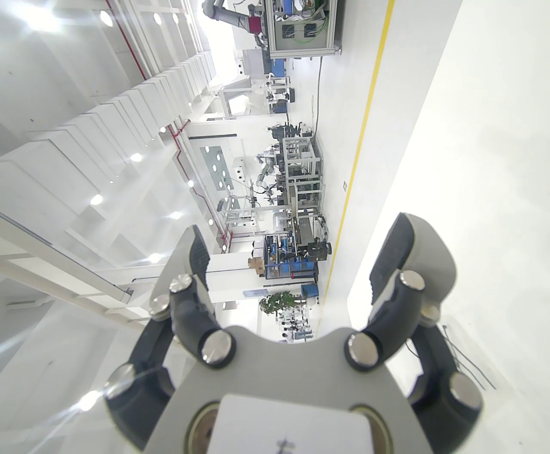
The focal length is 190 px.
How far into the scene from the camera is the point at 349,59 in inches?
88.39

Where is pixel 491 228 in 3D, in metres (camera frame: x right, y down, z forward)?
(0.230, 0.018, 0.220)

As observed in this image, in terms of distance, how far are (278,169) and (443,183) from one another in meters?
4.37

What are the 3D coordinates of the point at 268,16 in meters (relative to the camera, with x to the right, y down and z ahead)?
(-0.270, -2.325, 2.274)

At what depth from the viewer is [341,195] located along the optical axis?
117.11 inches

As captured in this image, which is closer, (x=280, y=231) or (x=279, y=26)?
(x=279, y=26)

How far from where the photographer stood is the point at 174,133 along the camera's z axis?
5.91 metres

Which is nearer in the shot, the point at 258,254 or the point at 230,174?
the point at 258,254

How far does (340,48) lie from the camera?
252.0cm

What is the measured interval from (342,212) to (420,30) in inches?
84.42

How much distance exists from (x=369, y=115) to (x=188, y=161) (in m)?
6.12

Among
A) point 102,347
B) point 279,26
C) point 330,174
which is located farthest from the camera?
point 102,347

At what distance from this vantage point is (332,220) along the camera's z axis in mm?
3633

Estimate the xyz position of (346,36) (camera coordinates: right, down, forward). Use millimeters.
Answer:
(657, -2099, 2282)

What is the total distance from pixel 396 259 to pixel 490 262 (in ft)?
0.77

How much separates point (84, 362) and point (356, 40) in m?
7.49

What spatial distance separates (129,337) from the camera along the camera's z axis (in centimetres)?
517.5

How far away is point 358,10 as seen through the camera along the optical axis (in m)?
1.94

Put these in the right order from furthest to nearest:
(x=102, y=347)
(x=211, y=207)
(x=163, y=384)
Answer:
(x=211, y=207)
(x=102, y=347)
(x=163, y=384)

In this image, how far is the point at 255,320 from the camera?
6.52m

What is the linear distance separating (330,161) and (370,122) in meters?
1.54

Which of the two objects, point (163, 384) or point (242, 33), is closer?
point (163, 384)

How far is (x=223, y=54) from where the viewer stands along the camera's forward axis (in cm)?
600.6
